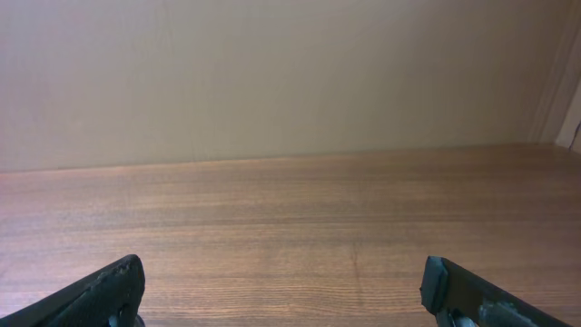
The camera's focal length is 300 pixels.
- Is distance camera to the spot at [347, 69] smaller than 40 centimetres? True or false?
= False.
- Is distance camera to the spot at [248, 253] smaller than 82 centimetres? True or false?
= True.
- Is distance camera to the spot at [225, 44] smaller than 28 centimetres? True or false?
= False.
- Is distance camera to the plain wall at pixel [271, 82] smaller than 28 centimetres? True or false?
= False.
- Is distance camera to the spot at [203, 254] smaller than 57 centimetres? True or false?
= True.
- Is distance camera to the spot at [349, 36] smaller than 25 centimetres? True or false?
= False.
